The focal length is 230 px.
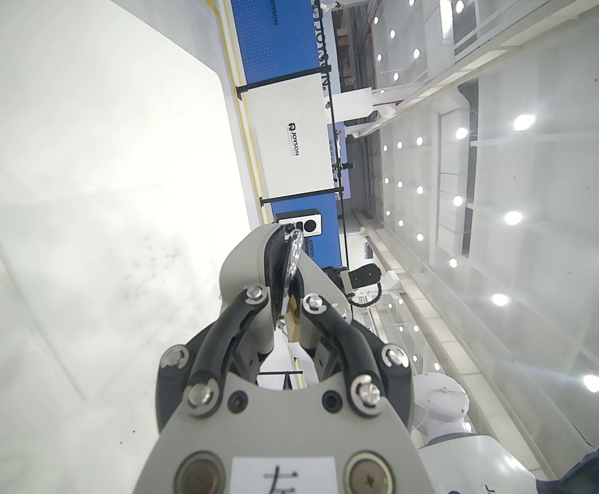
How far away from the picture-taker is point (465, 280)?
5626 millimetres

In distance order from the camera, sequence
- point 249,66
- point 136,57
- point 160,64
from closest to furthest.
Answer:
point 136,57 → point 160,64 → point 249,66

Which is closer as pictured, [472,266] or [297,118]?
[297,118]

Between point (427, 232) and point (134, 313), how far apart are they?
7.989 metres

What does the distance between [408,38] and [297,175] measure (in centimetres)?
603.7

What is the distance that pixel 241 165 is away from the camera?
2667 millimetres

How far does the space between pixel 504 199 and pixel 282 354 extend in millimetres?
5228

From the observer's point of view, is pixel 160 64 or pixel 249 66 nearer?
pixel 160 64

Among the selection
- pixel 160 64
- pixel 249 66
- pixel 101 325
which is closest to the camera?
pixel 101 325

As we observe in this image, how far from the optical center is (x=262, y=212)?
3.261m

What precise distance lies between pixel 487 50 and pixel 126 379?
589.5 centimetres

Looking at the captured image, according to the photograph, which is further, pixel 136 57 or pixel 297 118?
pixel 297 118

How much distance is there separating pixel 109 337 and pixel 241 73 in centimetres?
332.8

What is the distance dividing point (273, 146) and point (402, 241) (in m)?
6.688

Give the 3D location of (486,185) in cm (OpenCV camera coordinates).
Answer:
(426.1, -133.6, 465.7)

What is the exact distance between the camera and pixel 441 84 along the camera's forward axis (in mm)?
4950

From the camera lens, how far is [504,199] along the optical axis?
14.081 ft

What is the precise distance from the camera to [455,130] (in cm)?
527.7

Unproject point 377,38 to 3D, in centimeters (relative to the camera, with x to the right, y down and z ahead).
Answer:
(272.6, -656.4, 663.3)

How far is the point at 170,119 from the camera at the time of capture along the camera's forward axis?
386mm

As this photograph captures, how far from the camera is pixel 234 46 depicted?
2546 millimetres

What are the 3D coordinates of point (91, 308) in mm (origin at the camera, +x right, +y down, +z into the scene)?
(-214, 67, 228)

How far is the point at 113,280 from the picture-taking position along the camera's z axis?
0.846ft
